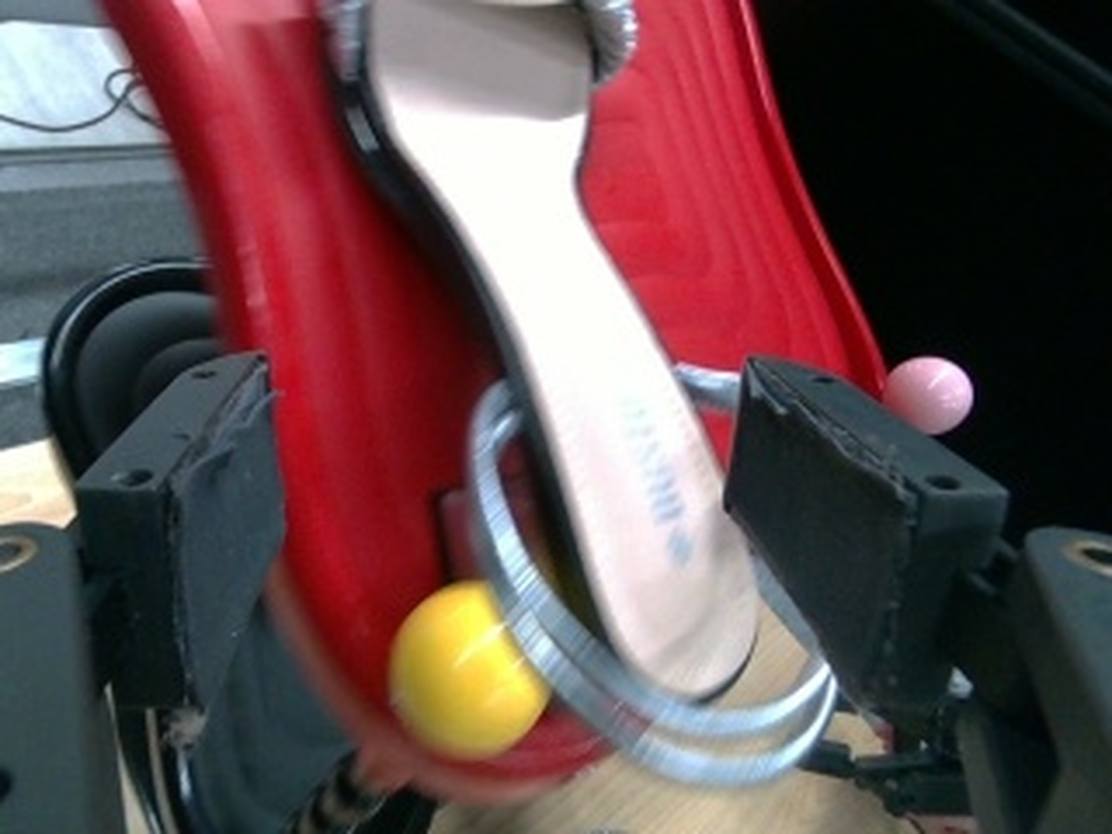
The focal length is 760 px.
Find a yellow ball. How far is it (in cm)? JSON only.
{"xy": [470, 696], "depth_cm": 13.8}
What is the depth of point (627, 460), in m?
0.157
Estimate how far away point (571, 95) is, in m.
0.223
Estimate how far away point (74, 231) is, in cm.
151.2
